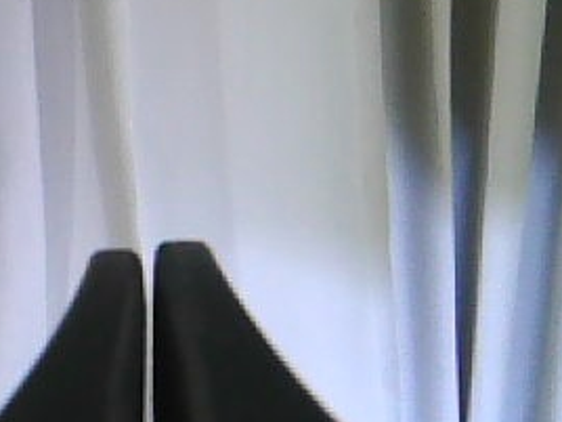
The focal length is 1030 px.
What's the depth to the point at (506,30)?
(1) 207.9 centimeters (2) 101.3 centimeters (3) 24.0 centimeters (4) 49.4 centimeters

(2) 101.3 centimeters

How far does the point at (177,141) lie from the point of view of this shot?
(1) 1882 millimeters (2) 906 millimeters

(2) 906 millimeters

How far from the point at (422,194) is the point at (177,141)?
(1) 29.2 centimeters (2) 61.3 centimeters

(1) 29.2 centimeters

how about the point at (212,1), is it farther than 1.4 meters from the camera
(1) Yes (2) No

(2) No

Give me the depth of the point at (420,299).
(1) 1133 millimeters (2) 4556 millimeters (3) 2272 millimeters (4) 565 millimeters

(1) 1133 millimeters

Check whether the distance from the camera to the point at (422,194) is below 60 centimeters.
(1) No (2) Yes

(1) No

